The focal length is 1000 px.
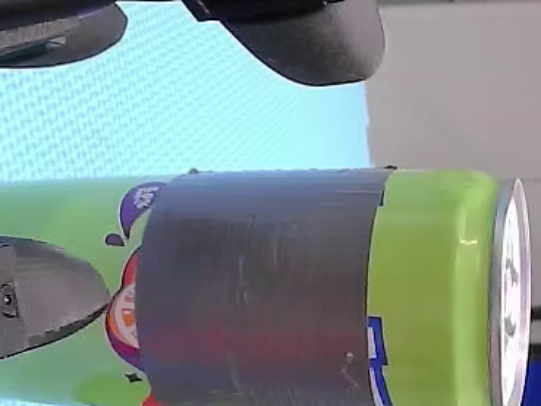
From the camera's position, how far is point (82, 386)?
0.714 feet

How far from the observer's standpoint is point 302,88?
0.529m

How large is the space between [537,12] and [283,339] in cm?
236.3

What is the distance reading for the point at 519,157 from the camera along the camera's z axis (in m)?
2.493

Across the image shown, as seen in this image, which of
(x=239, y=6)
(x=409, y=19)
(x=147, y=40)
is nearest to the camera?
(x=239, y=6)

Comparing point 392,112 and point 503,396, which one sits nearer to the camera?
point 503,396

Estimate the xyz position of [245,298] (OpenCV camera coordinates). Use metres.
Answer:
(-0.005, 0.019, 0.195)

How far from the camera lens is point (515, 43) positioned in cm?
243.3

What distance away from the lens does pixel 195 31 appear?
0.400 meters

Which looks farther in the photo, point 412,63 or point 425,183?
point 412,63

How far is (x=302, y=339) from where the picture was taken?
0.191 metres

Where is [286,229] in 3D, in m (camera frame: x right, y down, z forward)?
(0.003, 0.005, 0.197)

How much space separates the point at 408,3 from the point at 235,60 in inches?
86.02

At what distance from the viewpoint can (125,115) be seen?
1.121ft

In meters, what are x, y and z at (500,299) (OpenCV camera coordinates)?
(0.043, 0.017, 0.180)

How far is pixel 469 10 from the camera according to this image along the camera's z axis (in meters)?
2.450

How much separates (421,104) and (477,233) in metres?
2.406

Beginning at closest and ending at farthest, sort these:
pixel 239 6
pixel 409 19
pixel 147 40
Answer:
pixel 239 6, pixel 147 40, pixel 409 19

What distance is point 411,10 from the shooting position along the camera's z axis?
2.493 meters

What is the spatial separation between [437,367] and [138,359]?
64 mm

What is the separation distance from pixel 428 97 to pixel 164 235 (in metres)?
2.392

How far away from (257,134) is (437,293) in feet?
0.944

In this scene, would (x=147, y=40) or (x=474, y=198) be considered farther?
(x=147, y=40)
